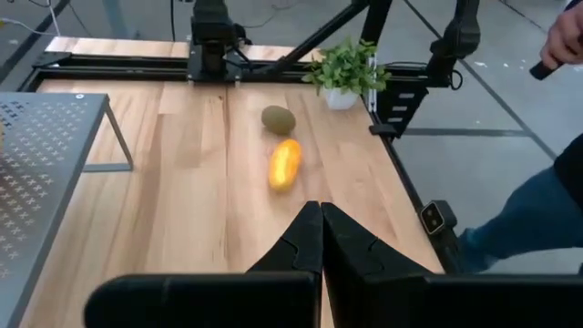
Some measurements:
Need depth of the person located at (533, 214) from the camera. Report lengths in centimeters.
about 76.1 centimeters

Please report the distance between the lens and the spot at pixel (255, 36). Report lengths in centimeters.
about 263.7 centimeters

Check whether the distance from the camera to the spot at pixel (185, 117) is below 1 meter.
yes

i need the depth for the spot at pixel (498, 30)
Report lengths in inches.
about 138.0 inches

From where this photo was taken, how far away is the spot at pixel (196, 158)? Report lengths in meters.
about 0.543 meters

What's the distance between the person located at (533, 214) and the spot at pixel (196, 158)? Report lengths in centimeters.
about 84.5 centimeters

